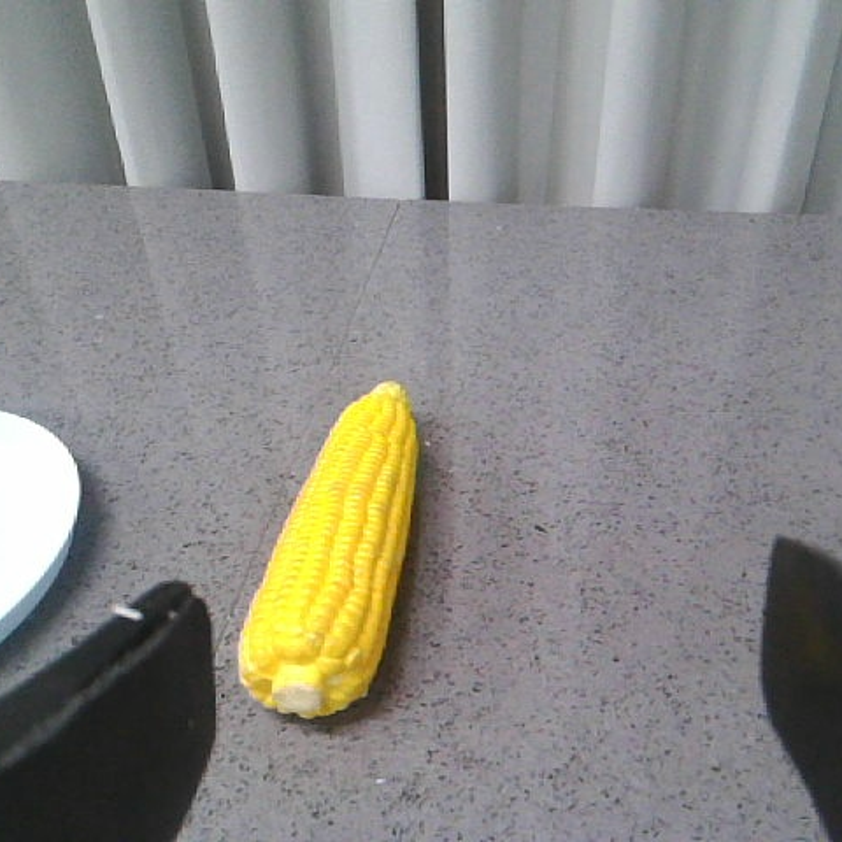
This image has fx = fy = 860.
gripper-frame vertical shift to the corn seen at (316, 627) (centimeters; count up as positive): -10.1
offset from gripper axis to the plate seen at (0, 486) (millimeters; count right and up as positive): -225, -108
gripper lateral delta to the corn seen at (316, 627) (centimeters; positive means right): -5.8
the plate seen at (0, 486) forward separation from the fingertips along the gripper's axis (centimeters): 26.4
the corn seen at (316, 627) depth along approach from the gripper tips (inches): 5.8
